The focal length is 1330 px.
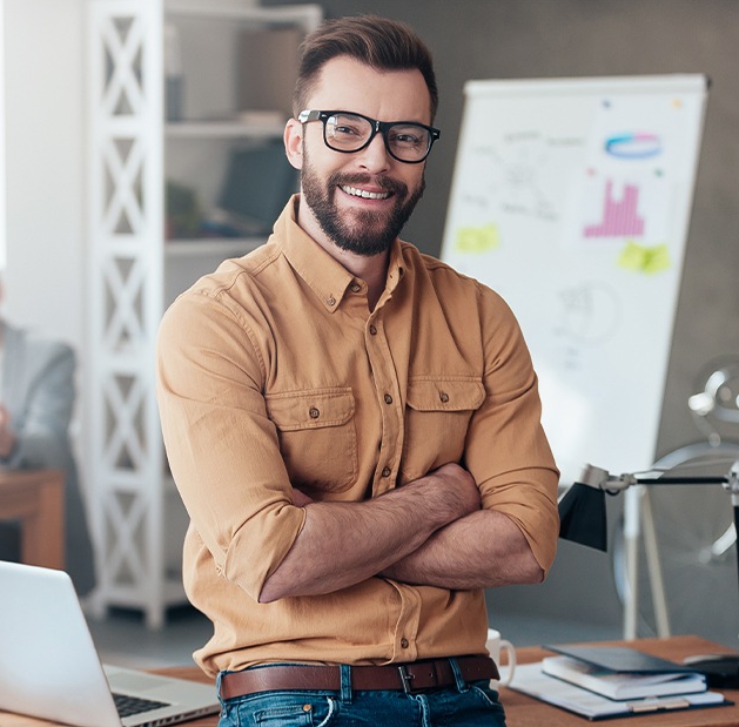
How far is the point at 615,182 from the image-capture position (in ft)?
13.2

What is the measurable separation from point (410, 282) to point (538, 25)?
346 centimetres

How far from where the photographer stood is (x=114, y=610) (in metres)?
5.28

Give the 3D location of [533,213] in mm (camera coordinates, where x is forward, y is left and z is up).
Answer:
(4141, -513, 469)

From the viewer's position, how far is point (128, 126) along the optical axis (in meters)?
5.01

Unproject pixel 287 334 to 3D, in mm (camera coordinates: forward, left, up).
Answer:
(1775, 110, 39)

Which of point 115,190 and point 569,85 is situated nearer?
point 569,85

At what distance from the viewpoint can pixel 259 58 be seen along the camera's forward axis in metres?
5.50

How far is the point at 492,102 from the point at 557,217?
50 centimetres

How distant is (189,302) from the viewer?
174cm

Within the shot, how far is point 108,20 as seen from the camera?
16.6 ft

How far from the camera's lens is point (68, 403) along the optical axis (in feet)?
15.7

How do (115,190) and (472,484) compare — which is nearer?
(472,484)

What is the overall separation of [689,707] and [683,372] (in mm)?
3004

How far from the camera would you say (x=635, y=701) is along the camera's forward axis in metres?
1.99

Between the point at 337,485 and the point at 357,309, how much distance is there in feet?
0.81

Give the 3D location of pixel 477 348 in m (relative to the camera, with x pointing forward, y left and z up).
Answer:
(1.92, -0.16, 0.02)

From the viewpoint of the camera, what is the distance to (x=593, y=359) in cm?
400

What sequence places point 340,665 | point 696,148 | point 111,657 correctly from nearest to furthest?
point 340,665, point 696,148, point 111,657

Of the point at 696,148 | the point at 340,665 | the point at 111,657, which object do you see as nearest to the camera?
the point at 340,665

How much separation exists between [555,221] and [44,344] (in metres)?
1.87

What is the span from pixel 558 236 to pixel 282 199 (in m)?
1.59

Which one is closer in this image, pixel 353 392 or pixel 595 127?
pixel 353 392
